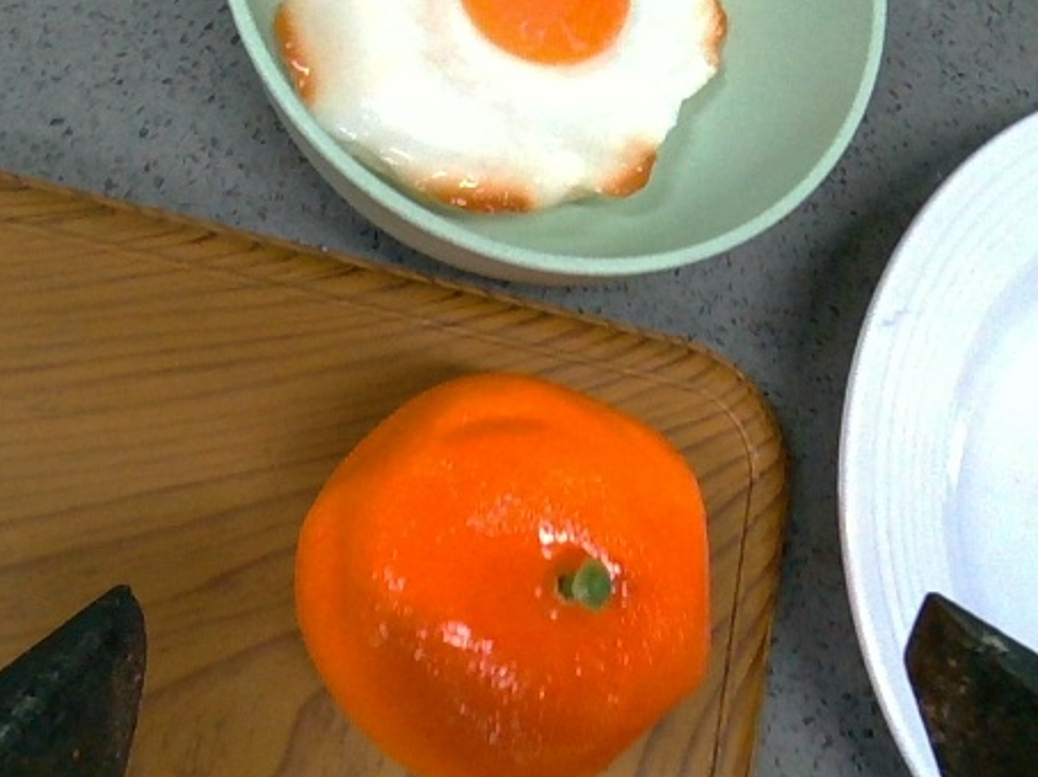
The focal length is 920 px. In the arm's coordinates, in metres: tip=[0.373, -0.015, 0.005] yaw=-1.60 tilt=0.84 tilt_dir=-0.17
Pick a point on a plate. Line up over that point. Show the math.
Plate: at (1007, 389)
Going straight down, the gripper lands at: (457, 654)
Offset right in the picture ~ 0.158 m
Offset up in the picture ~ 0.079 m
Picture right, in the arm's axes = (cos(yaw), sin(yaw)) = (cos(-1.60), sin(-1.60)) = (-0.029, -1.000)
Picture up, in the arm's axes = (-sin(yaw), cos(yaw)) = (1.000, -0.029)
Move = offset right * picture right + offset up * picture up = 0.158 * (-0.029, -1.000) + 0.079 * (1.000, -0.029) = (0.074, -0.160) m
Target = tip + move = (0.373, -0.015) + (0.074, -0.160) = (0.447, -0.175) m
Length of the move = sqrt(0.074**2 + (-0.160)**2) = 0.176 m
Lined up before moving (within 0.02 m)? 0.176 >= 0.02, so no
